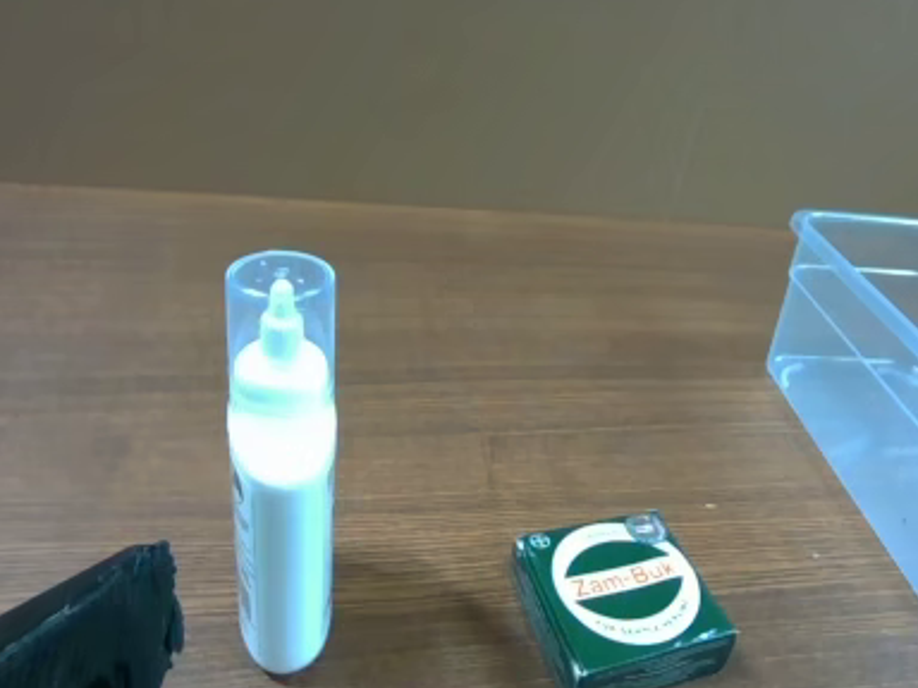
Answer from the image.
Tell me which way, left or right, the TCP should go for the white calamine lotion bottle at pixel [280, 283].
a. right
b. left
b. left
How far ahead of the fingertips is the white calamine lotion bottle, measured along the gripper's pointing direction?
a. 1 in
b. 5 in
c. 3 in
b. 5 in
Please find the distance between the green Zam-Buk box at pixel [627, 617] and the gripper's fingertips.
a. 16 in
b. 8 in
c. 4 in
b. 8 in
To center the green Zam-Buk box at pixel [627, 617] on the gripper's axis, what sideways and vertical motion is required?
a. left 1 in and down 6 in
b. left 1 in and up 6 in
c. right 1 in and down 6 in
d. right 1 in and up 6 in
c. right 1 in and down 6 in
